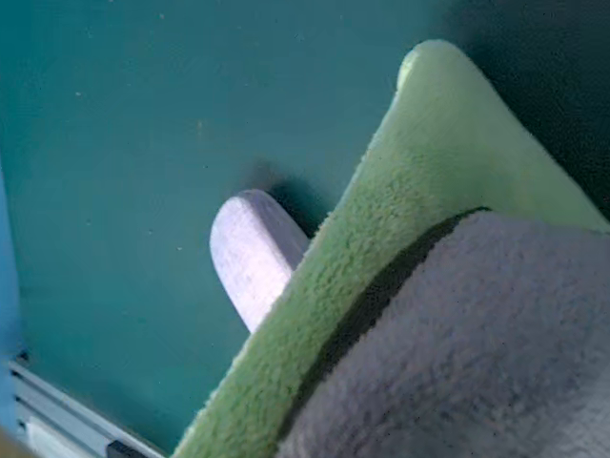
Quick one: depth of the spot at pixel (130, 159), in centimeters?
Answer: approx. 51.0 cm
What's the range from the camera to the spot at pixel (271, 65), in centimeters?
Answer: approx. 38.1 cm
Straight-line distance, the spot at pixel (511, 18) to the spot at pixel (130, 159), in centimeters?
Answer: approx. 33.0 cm
Let me know whether the spot at pixel (61, 10) is farther from the camera than 110 cm. Answer yes or no.
Answer: no
